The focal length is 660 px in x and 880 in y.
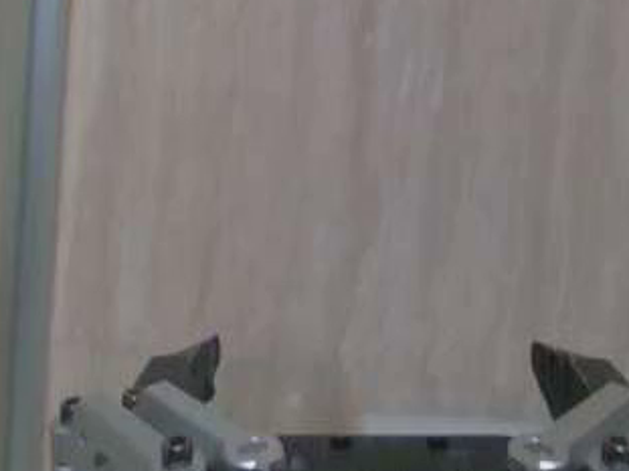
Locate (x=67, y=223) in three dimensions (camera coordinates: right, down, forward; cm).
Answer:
(-27.3, -1.2, 73.8)

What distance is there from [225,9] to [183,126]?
0.366ft

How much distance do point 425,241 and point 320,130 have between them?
0.164 meters

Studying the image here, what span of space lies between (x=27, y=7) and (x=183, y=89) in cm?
17.0

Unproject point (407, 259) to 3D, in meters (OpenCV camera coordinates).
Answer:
(0.111, 0.021, 0.795)

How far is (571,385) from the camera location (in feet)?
0.559

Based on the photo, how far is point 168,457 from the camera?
130 mm

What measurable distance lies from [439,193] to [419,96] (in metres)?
0.092

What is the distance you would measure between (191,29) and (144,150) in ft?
0.378

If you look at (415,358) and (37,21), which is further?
(415,358)

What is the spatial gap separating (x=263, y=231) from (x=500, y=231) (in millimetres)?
291

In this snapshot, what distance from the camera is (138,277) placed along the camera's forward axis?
0.752 metres

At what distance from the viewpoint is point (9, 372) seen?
27.72 inches

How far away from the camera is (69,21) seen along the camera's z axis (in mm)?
720

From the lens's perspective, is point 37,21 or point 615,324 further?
point 615,324

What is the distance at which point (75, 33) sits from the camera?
2.373ft

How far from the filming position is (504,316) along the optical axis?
811mm

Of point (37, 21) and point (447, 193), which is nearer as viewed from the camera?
point (37, 21)

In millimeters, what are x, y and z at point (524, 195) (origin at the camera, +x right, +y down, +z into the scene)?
(260, -38, 801)

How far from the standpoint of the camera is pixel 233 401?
0.774 metres

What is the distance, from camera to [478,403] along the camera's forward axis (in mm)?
816
